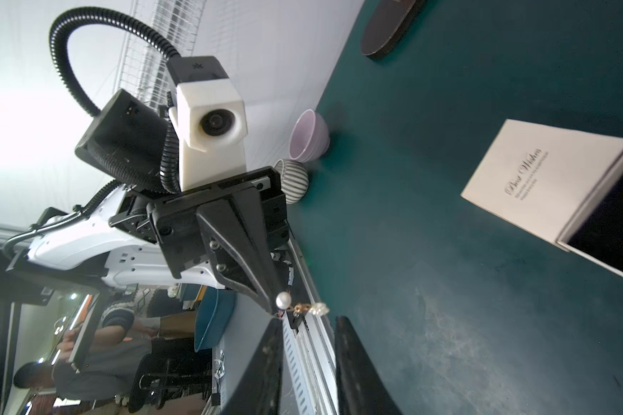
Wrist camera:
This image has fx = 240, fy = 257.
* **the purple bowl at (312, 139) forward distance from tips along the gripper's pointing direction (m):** 0.443
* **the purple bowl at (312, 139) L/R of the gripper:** right
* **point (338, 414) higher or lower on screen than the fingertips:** lower
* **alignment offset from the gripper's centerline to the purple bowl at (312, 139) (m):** right by 0.022, then down by 0.040
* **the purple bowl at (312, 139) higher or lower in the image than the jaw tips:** higher
